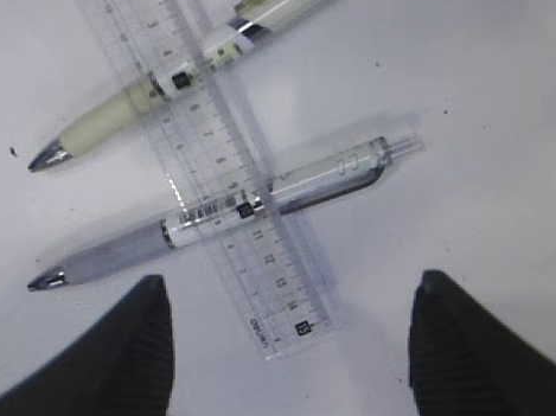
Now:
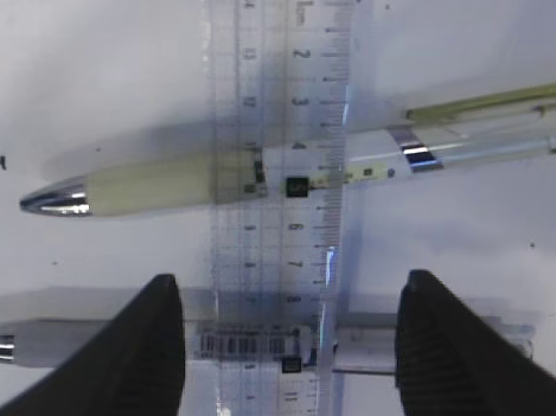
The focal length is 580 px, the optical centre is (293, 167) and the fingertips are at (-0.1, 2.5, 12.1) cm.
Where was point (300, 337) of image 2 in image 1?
[240, 187]
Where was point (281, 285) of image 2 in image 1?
[207, 152]
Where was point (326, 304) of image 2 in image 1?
[244, 155]
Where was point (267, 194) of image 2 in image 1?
[165, 93]
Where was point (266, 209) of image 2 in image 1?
[169, 103]
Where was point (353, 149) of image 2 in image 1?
[208, 43]
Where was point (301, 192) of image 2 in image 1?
[185, 83]
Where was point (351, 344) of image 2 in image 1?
[282, 182]
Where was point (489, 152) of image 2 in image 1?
[292, 8]
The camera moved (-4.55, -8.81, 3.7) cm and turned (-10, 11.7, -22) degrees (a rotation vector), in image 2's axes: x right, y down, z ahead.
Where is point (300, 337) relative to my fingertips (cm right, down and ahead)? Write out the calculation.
Match in image 1: (240, 187)
Lens distortion: small
Corrected for the turn = (240, 187) rotated by (10, -11.7, 22) degrees = (134, 40)
Parallax in y = 40 - 337 = -297 px
Pixels from centre = 40 - 167 = -127 px
Depth = (focal length * move down - pixels from centre * move ahead) / parallax = (580 * (-8.81) - (-127) * 3.7) / (-297) = (-5109.8 - (-469.9)) / (-297) = -4639.9 / (-297) = 15.6 cm
Right of the camera = (x - centre x) * depth / focal length = (300 - 293) * 15.6 / 580 = 0.2 cm
Down from the camera = (y - centre y) * depth / focal length = (337 - 167) * 15.6 / 580 = 4.6 cm
Offset = (right, down, depth) - fingertips = (0.2, 4.6, 15.6) - (-0.1, 2.5, 12.1) = (0.3, 2.1, 3.5) cm
If I closed now, would that point be between the fingertips? no
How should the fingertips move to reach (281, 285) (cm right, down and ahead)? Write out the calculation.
Match in image 1: (207, 152)
Lens distortion: small
Corrected for the turn = (207, 152) rotated by (10, -11.7, 22) degrees = (113, -10)
Parallax in y = -10 - 285 = -295 px
Pixels from centre = -10 - 167 = -177 px
Depth = (focal length * move down - pixels from centre * move ahead) / parallax = (580 * (-8.81) - (-177) * 3.7) / (-295) = (-5109.8 - (-654.9)) / (-295) = -4454.9 / (-295) = 15.1 cm
Right of the camera = (x - centre x) * depth / focal length = (281 - 293) * 15.1 / 580 = -0.3 cm
Down from the camera = (y - centre y) * depth / focal length = (285 - 167) * 15.1 / 580 = 3.1 cm
Offset = (right, down, depth) - fingertips = (-0.3, 3.1, 15.1) - (-0.1, 2.5, 12.1) = (-0.2, 0.6, 3.0) cm
If I closed now, would that point be between the fingertips? no
